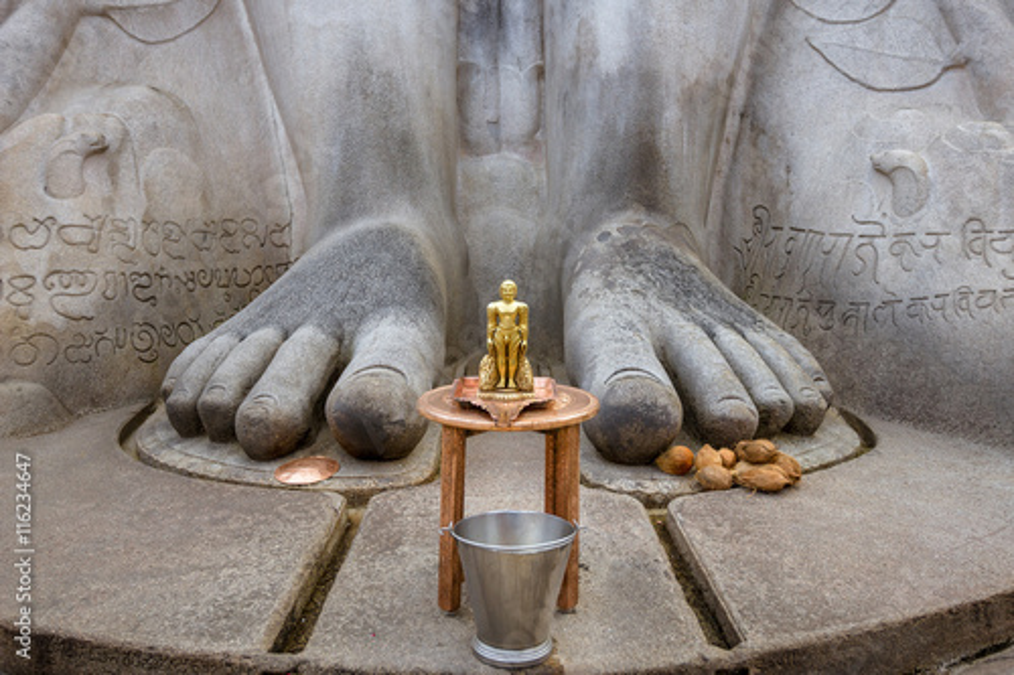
- the golden bahubali figurine at (505, 347) estimated length: 0.27 m.
- the metal bucket at (514, 580) longest dimension: 0.33 m.
- approx. length of the copper plate at (503, 400): 0.23 m.
- Distance (the golden bahubali figurine at (505, 347), the metal bucket at (514, 580)): 0.56 m.
